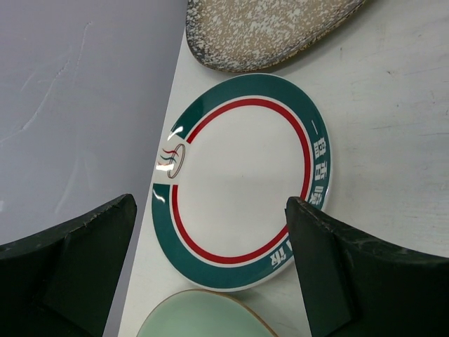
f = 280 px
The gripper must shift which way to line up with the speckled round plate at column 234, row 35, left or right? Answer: right
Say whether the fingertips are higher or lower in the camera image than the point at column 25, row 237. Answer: higher
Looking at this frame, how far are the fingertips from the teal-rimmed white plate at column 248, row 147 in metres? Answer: 0.124
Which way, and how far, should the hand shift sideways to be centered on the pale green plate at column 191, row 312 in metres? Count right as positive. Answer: -0.019
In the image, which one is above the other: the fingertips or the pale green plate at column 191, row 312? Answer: the fingertips
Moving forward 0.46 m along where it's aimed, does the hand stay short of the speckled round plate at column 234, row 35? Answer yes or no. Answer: no
